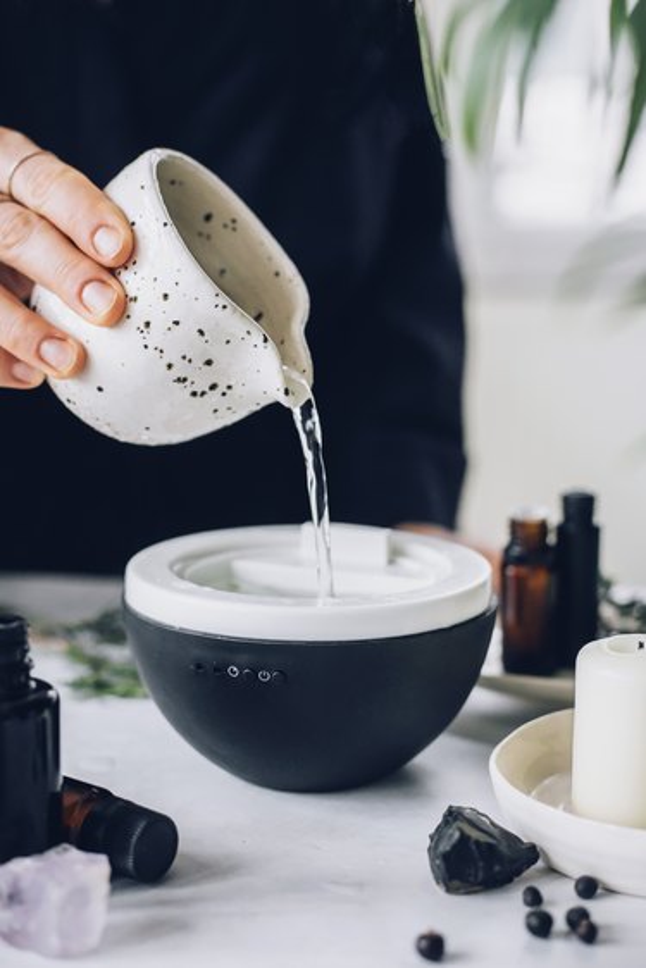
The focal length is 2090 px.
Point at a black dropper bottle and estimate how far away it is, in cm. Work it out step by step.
Pixel: (577, 576)
Opposite edges: (572, 667), (579, 491)
Apparent size = sqrt((579 - 572)^2 + (667 - 491)^2) = 176 px
Real size ≈ 8.9 cm
Depth = focal length * real size / apparent size = 2090 * 8.9 / 176 = 105.7 cm
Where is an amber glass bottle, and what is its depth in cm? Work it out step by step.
Pixel: (527, 596)
Opposite edges: (527, 508), (527, 674)
Apparent size = 674 - 508 = 166 px
Real size ≈ 8.3 cm
Depth = focal length * real size / apparent size = 2090 * 8.3 / 166 = 104.5 cm
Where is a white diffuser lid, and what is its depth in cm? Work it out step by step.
Pixel: (286, 583)
Opposite edges: (128, 583), (490, 586)
Apparent size = sqrt((490 - 128)^2 + (586 - 583)^2) = 362 px
Real size ≈ 16.5 cm
Depth = focal length * real size / apparent size = 2090 * 16.5 / 362 = 95.3 cm
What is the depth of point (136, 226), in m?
0.91
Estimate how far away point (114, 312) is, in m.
0.90
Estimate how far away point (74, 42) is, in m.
1.39
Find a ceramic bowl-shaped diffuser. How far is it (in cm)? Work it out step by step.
Pixel: (307, 650)
Opposite edges: (131, 643), (486, 650)
Apparent size = sqrt((486 - 131)^2 + (650 - 643)^2) = 355 px
Real size ≈ 15.3 cm
Depth = focal length * real size / apparent size = 2090 * 15.3 / 355 = 90.1 cm
